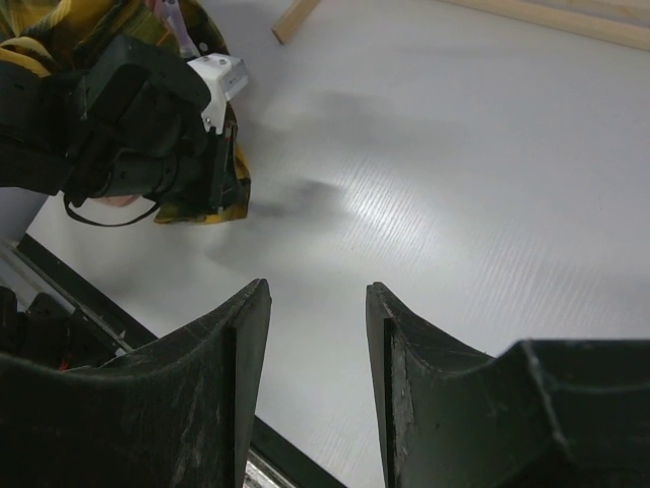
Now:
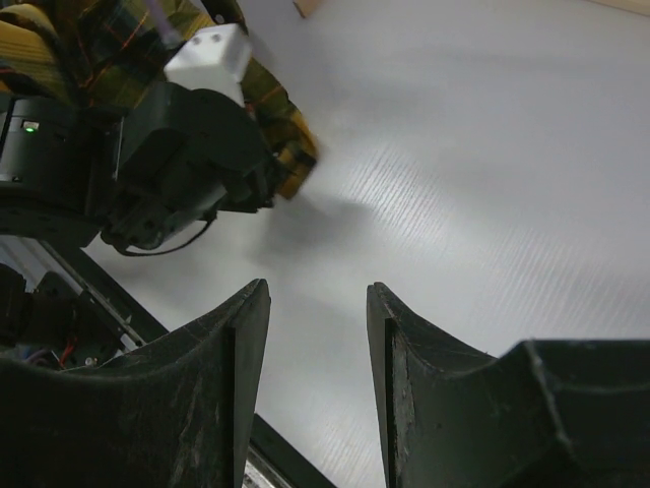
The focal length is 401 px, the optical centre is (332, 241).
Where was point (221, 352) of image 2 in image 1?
on the gripper
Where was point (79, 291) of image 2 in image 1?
[72, 310]
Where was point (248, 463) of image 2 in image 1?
[248, 462]
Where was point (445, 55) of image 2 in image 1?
[413, 73]
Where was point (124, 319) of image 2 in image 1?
[118, 335]
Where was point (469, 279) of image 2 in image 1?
[445, 273]
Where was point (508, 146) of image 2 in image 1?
[473, 153]
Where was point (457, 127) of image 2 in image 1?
[427, 137]
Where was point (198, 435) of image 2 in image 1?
on the gripper
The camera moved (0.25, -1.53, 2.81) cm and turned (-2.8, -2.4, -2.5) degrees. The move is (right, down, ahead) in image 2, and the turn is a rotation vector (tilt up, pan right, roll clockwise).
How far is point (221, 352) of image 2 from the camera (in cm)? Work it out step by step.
Same point in image 1: it moves with the camera, so can't triangulate
Estimated depth ≈ 9.5 cm
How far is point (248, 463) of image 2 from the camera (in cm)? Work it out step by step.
Same point in image 1: (248, 462)
Lens distortion: small
With the camera's turn undone = (248, 462) rotated by (2.8, 2.4, 2.5) degrees = (258, 432)
Shift in y = 432 - 463 = -31 px
Pixels from centre = 432 - 241 = 191 px
Depth = (focal length × move down - pixels from centre × move ahead) / shift = (401 × (-1.53) - 191 × 2.81) / (-31) = (-613.53 - 536.71) / (-31) = -1150.24 / (-31) = 37.1 cm
